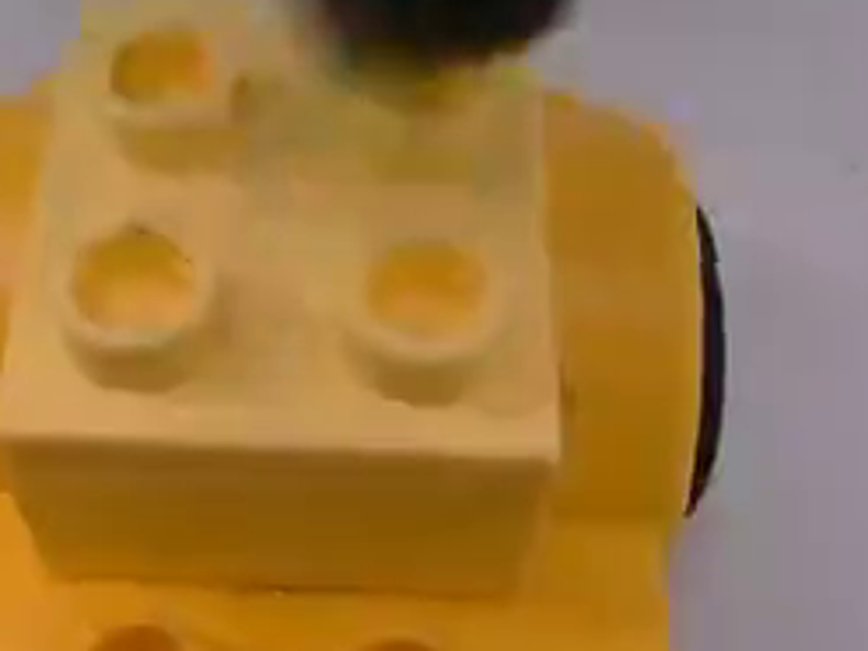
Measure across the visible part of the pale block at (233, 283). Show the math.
True size ≈ 3.2 cm
Opposite edges: (27, 263), (553, 316)
Size in pixels = sqrt((553 - 27)^2 + (316 - 263)^2) = 529 px
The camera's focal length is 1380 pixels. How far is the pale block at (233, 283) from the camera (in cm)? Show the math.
Distance = focal length * true size / size in pixels = 1380 * 3.2 / 529 = 8.3 cm
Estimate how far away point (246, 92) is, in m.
0.089
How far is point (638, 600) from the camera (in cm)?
9.2
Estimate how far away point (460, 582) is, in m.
0.088
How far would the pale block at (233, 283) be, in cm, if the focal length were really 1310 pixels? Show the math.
Distance = focal length * true size / size in pixels = 1310 * 3.2 / 529 = 7.9 cm
